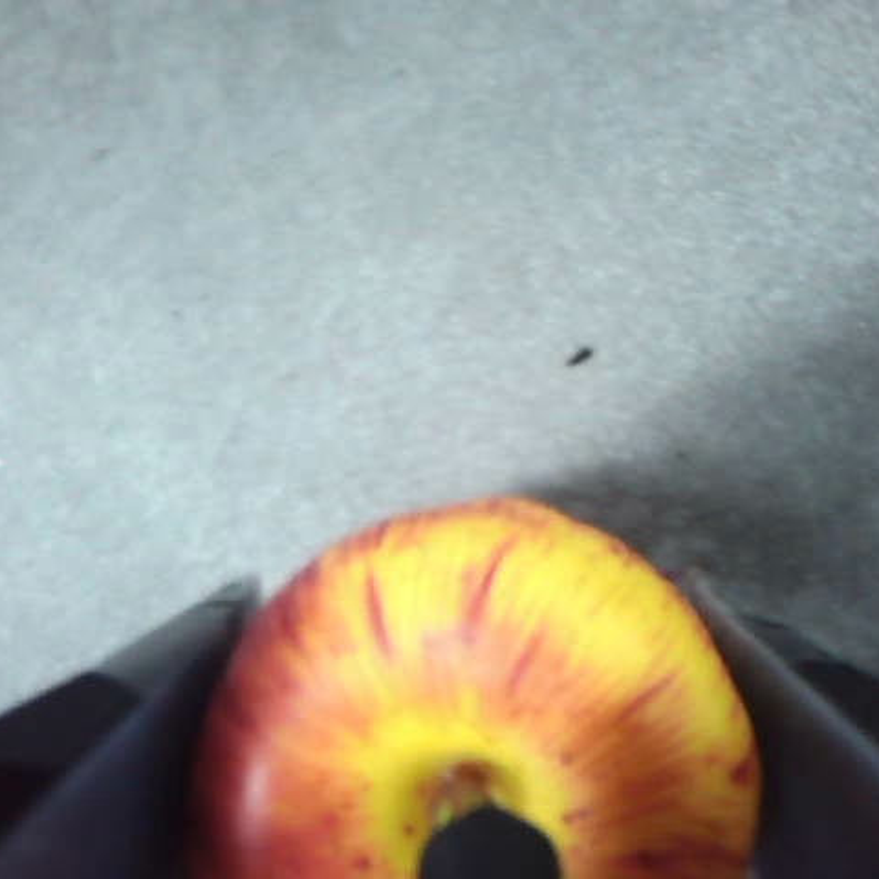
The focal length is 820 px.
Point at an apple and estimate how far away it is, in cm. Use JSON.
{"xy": [480, 654], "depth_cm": 8.3}
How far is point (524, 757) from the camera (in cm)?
8.3
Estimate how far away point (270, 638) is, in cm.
9.3
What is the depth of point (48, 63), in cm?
15.8
